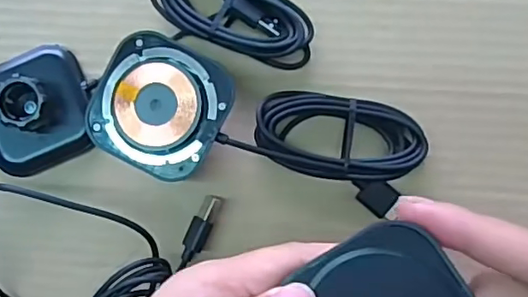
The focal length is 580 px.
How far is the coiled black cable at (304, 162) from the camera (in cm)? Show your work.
Endpoints: (219, 135), (387, 215)
True span ≈ 8.9 cm
Span in the image = √((387 - 219)² + (215 - 135)²) = 186 px
Distance from the camera = focal length × true span / span in the image = 580 × 8.9 / 186 = 27.8 cm
